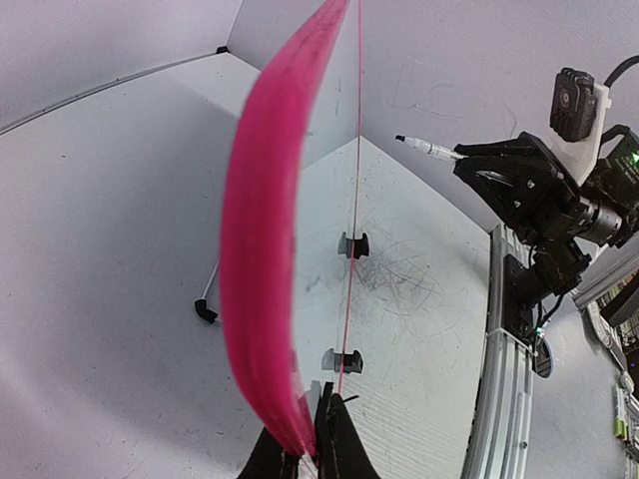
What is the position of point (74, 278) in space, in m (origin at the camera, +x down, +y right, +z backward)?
(0.042, -0.221, -0.263)

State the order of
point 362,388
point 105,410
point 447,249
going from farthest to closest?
point 447,249
point 362,388
point 105,410

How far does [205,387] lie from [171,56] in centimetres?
60.6

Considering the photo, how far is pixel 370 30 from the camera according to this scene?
57.7 cm

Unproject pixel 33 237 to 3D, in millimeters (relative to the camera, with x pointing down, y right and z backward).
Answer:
(4, -278, -263)

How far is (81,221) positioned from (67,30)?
295 millimetres

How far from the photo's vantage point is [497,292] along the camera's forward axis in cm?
52.2

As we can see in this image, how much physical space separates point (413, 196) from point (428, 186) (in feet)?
0.273

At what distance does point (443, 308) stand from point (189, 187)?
0.380 meters

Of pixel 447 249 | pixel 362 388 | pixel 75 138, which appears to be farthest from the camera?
pixel 447 249

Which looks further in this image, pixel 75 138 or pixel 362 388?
pixel 75 138

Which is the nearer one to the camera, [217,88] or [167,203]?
[167,203]

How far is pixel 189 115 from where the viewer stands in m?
0.482

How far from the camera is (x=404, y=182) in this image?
62.5 cm

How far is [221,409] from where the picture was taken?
0.839 ft

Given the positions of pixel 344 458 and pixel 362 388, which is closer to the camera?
pixel 344 458

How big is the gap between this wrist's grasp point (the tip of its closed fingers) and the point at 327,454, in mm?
27

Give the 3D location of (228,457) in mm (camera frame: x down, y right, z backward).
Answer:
(183, -68, -231)

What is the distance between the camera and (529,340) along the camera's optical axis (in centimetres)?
46.6

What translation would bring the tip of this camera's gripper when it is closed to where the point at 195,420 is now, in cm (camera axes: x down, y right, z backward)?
(10.2, -9.5, -14.6)

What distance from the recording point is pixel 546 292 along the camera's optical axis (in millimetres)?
474

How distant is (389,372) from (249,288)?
351mm

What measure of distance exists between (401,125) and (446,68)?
0.153 meters

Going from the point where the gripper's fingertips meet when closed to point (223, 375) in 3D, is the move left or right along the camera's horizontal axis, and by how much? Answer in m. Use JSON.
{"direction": "left", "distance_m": 0.078}

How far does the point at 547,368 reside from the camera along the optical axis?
1.502 ft

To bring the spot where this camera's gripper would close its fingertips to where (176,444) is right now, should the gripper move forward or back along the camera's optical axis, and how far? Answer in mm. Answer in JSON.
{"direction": "forward", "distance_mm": 127}

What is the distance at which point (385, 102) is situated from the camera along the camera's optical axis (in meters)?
0.646
